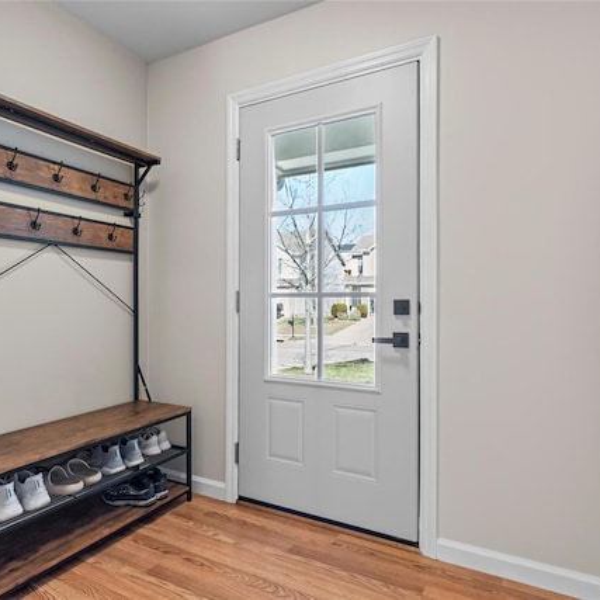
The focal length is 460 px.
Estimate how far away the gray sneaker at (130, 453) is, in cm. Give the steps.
Opposite edges: (127, 439), (136, 466)
Physical span across the line of sight ≈ 13.8 cm
Span in pixels = √((136 − 127)² + (466 − 439)²) = 28 px
Distance = focal length × physical span ÷ span in pixels = 460 × 13.8 ÷ 28 = 226.7 cm
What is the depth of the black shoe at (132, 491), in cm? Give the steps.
Opposite edges: (102, 500), (153, 483)
Physical span across the line of sight ≈ 26.2 cm
Span in pixels = √((153 − 102)² + (500 − 483)²) = 54 px
Distance = focal length × physical span ÷ span in pixels = 460 × 26.2 ÷ 54 = 223.2 cm
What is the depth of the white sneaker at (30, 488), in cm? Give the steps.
Opposite edges: (24, 470), (38, 509)
Physical span across the line of sight ≈ 15.7 cm
Span in pixels = √((38 − 24)² + (509 − 470)²) = 41 px
Distance = focal length × physical span ÷ span in pixels = 460 × 15.7 ÷ 41 = 176.1 cm
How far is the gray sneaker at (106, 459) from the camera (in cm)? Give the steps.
Opposite edges: (90, 462), (121, 453)
Physical span across the line of sight ≈ 15.0 cm
Span in pixels = √((121 − 90)² + (462 − 453)²) = 32 px
Distance = focal length × physical span ÷ span in pixels = 460 × 15.0 ÷ 32 = 215.6 cm
